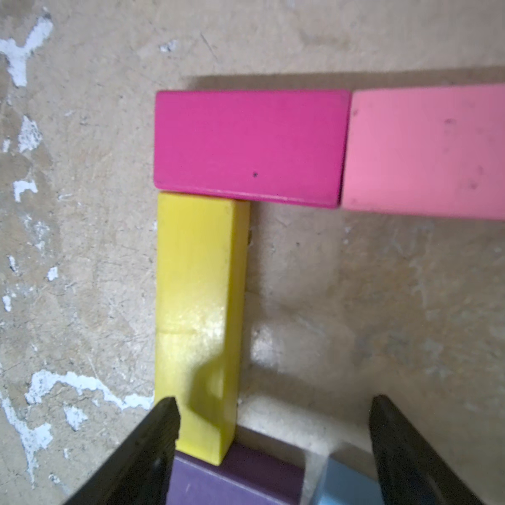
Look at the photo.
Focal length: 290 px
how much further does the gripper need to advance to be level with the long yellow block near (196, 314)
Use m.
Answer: 0.015
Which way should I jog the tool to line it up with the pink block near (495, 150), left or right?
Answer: right
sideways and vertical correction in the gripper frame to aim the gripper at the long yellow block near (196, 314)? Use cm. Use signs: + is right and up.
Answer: (-2.6, 2.7)
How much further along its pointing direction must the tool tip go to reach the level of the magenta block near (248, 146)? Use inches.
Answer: 0.9
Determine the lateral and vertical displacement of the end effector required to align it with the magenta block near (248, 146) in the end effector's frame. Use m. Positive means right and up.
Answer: (-0.007, 0.076)
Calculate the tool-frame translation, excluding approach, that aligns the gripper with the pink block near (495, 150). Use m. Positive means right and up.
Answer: (0.051, 0.078)
